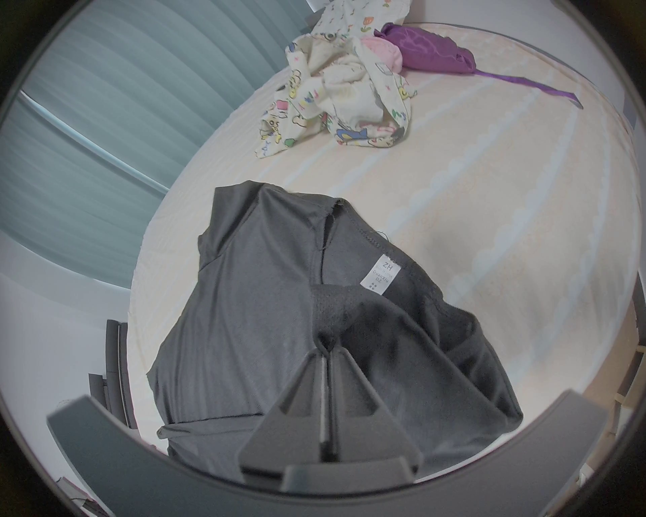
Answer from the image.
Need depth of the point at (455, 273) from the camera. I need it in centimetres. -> 11.3
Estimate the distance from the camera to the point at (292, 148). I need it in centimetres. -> 26.0
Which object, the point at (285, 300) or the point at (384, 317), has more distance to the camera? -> point at (285, 300)
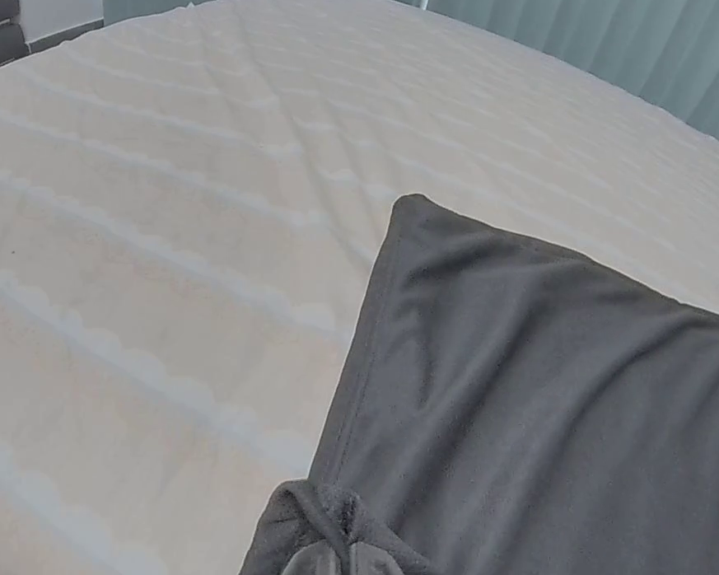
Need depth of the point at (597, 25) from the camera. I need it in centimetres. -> 126.1
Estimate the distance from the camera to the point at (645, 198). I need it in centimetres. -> 50.5
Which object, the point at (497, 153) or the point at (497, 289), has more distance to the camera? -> point at (497, 153)
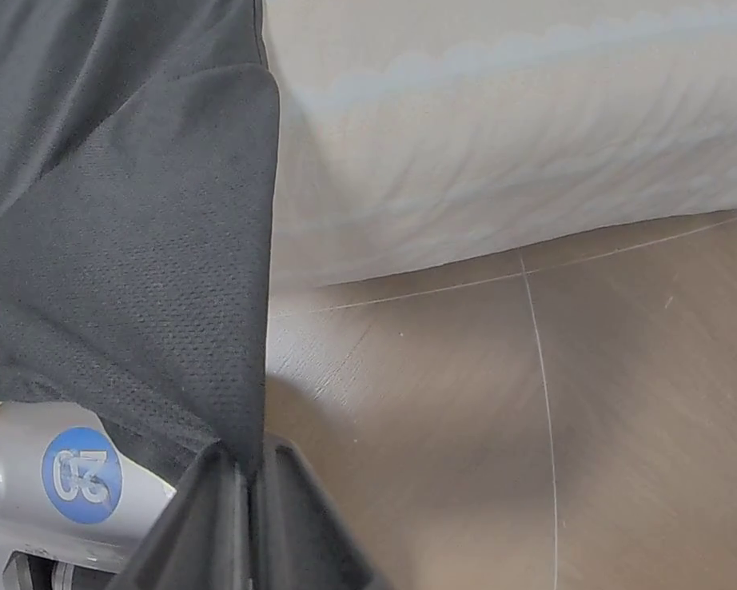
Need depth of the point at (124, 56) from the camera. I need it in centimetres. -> 17.1
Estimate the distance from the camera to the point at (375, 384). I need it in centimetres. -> 59.5
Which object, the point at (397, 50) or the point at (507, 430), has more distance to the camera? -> point at (507, 430)
